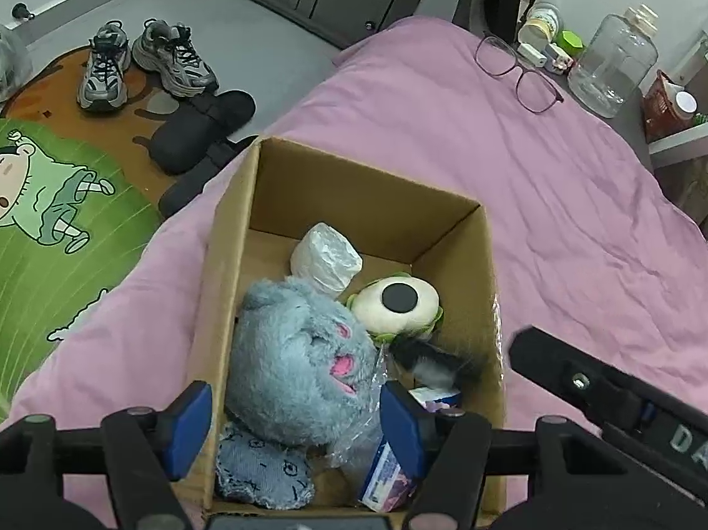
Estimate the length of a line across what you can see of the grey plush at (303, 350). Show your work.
True size ≈ 8.9 cm
Edge pixels: (285, 445), (315, 290)
Size in pixels = sqrt((315 - 285)^2 + (445 - 290)^2) = 158 px
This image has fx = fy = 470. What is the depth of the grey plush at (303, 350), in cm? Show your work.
Depth = focal length * true size / size in pixels = 470 * 8.9 / 158 = 26.5 cm
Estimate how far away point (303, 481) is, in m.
0.246
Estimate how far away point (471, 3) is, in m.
0.615
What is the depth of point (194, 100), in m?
0.927
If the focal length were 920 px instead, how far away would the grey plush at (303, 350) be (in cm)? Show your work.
Depth = focal length * true size / size in pixels = 920 * 8.9 / 158 = 51.8 cm
